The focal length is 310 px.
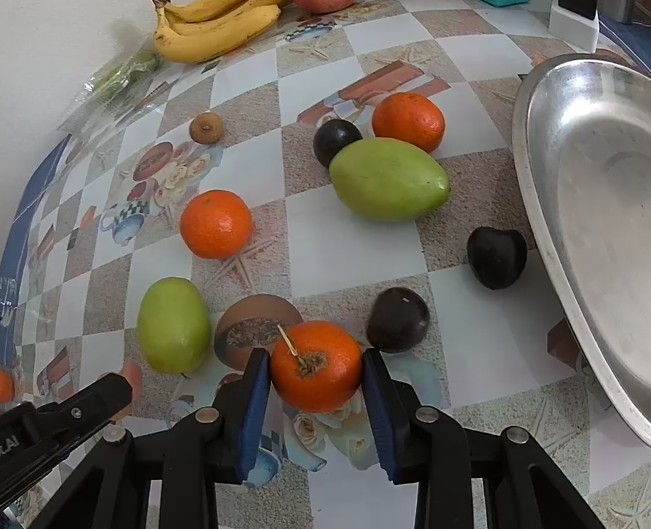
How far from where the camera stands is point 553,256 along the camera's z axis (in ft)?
0.294

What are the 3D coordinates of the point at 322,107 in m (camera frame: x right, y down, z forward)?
(-0.001, -0.108, 0.193)

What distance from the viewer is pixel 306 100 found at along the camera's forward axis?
201 millimetres

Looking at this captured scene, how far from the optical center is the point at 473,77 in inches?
6.52

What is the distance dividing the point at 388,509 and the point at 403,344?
0.076 meters

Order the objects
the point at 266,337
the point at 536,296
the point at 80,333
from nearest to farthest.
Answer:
the point at 536,296, the point at 266,337, the point at 80,333

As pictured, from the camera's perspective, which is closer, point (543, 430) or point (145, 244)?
point (543, 430)

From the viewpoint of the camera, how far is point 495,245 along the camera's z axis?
11.1 cm

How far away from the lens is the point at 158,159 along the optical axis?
0.784 ft

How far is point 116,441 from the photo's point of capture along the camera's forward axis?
0.056 m

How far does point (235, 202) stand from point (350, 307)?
0.080 m

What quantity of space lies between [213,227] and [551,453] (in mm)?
193

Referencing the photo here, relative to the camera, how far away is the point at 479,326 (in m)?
0.120

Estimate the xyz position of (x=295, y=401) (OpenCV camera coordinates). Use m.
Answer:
(-0.011, 0.051, 0.107)

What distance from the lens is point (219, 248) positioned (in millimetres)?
152

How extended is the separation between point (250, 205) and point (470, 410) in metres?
0.160

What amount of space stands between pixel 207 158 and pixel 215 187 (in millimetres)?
34

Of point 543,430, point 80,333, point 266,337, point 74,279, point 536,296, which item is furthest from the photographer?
point 74,279

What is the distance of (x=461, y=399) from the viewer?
112mm

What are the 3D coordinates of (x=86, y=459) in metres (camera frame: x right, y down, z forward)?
(-0.059, 0.048, 0.048)

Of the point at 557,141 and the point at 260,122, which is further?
the point at 260,122

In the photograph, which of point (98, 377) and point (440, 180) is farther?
point (98, 377)

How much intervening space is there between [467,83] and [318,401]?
20.6 centimetres
